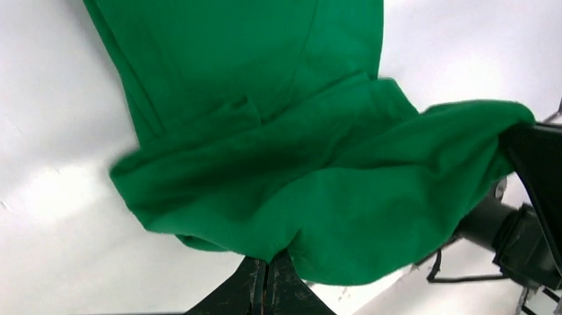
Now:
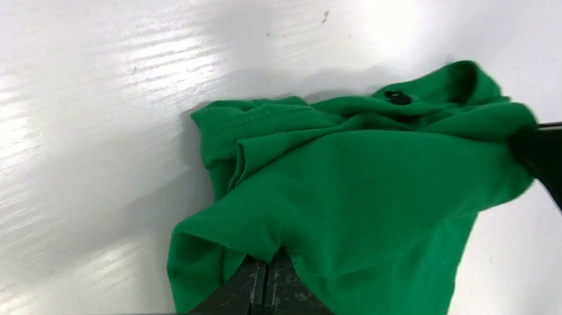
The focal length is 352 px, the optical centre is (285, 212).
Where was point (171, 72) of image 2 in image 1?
out of view
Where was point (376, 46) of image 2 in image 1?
out of view
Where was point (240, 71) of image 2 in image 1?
out of view
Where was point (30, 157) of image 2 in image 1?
out of view
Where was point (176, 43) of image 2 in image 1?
out of view
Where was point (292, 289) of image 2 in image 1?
on the gripper
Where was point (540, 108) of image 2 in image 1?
out of view
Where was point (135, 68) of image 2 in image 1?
out of view
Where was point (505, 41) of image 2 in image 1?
out of view
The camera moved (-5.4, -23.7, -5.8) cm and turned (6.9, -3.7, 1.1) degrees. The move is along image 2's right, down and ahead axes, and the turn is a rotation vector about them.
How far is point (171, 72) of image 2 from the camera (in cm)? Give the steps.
Match in image 1: out of view, so can't triangulate
Depth ≈ 15.2 cm
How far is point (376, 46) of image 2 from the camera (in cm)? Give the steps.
Match in image 1: out of view, so can't triangulate
Depth ≈ 20.6 cm
